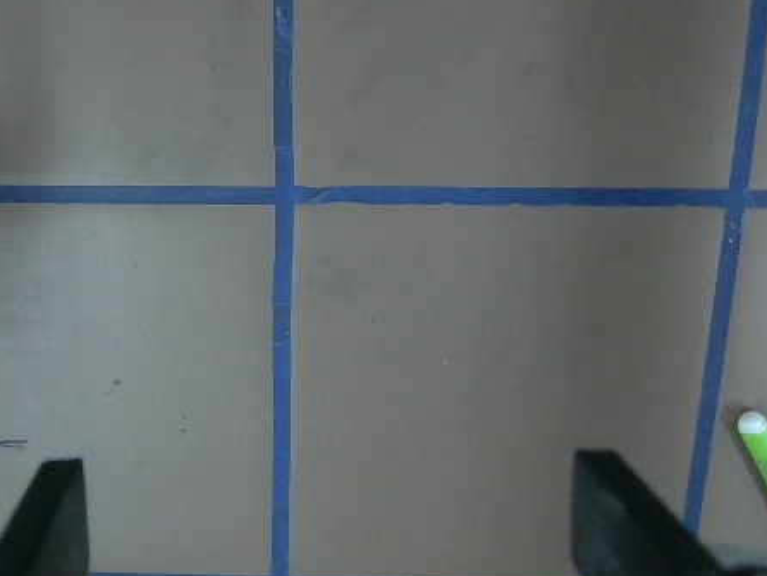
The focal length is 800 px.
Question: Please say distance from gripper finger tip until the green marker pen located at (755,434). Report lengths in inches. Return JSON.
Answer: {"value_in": 15.0}

